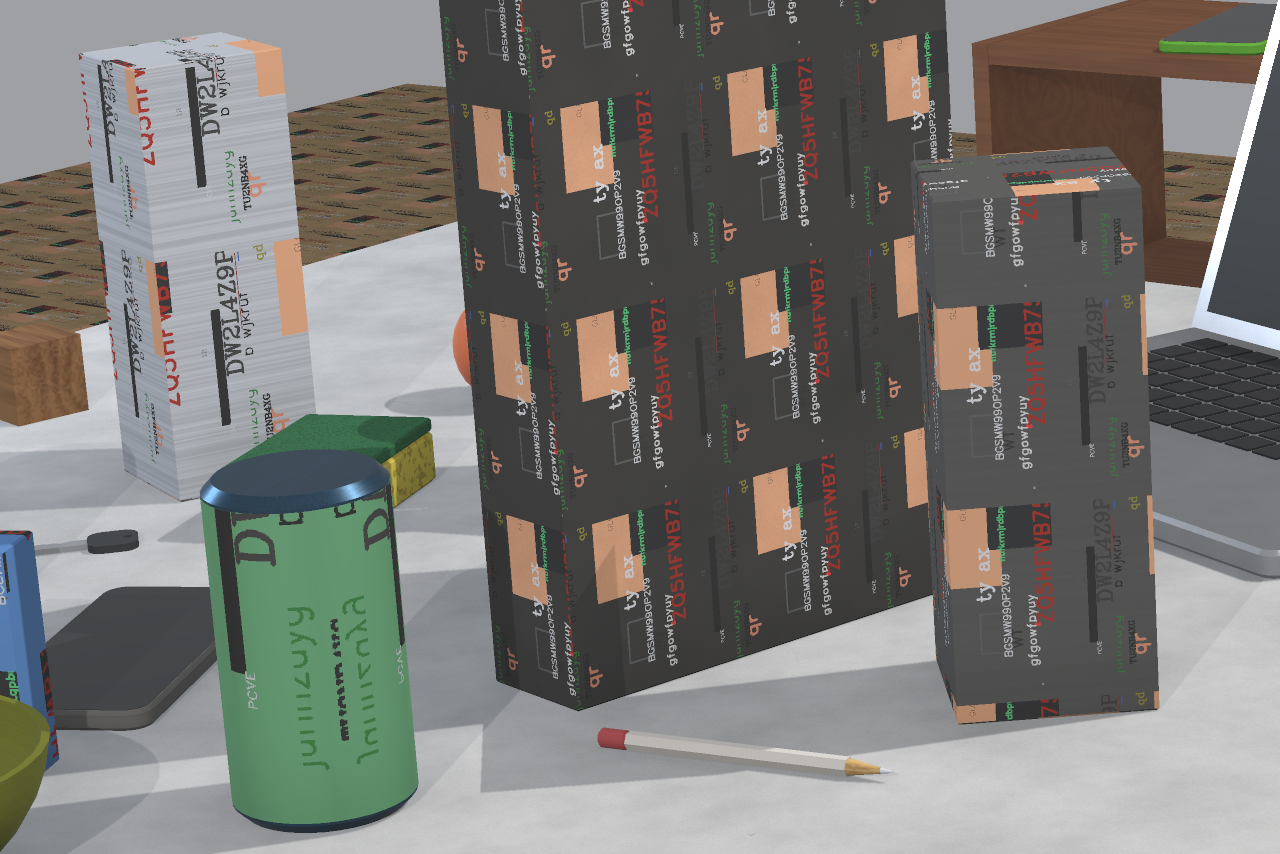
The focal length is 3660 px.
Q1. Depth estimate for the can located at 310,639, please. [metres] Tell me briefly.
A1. Relative to the camera, the can located at 310,639 sits at a depth of 1.25 m.

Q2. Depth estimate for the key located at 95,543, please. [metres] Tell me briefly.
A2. Relative to the camera, the key located at 95,543 sits at a depth of 1.62 m.

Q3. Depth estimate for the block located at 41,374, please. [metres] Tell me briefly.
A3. Relative to the camera, the block located at 41,374 sits at a depth of 1.85 m.

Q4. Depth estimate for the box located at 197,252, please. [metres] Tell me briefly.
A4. Relative to the camera, the box located at 197,252 sits at a depth of 1.67 m.

